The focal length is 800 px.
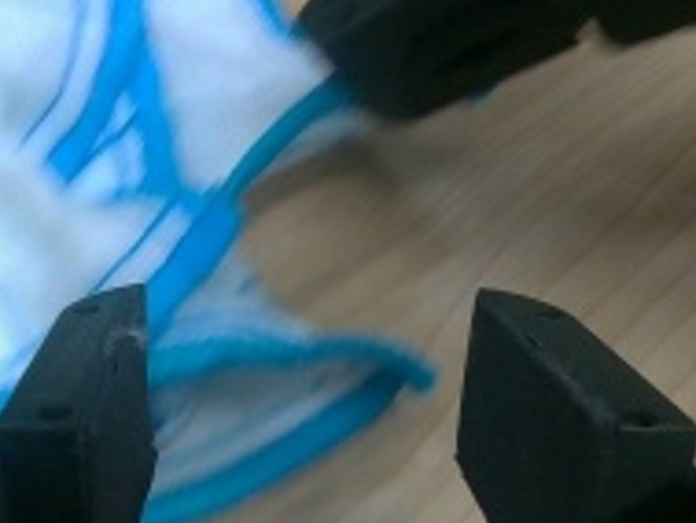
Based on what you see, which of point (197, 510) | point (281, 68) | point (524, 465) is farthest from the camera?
point (281, 68)

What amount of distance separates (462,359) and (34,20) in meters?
0.104

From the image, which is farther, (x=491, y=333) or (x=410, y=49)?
(x=410, y=49)

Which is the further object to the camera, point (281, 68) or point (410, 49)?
point (281, 68)

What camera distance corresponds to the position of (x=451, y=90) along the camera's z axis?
0.141 meters

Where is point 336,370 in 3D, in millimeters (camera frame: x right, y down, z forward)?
(-2, 20, 145)

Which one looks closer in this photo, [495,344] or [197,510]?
[495,344]

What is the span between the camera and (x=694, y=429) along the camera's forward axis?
0.071m

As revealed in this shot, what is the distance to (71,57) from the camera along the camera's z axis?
0.488 ft

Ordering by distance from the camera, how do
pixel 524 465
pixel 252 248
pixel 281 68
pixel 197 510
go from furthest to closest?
pixel 281 68
pixel 252 248
pixel 197 510
pixel 524 465

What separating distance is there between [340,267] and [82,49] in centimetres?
6.6

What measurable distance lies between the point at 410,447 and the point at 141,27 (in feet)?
0.320

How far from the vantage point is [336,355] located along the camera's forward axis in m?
0.140

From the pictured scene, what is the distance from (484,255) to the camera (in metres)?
0.173

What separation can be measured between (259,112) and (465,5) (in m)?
0.062

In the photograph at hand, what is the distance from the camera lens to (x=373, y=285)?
0.542 feet

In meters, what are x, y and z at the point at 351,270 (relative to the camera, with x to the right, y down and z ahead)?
(0.000, 0.002, 0.167)

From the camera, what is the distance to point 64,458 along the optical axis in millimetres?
67

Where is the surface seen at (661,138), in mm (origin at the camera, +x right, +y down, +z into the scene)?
(72, -28, 201)

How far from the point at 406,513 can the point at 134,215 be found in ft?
0.227

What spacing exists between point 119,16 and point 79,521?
11.8cm

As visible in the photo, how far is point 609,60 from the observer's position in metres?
0.219

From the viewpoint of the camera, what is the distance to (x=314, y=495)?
135 mm
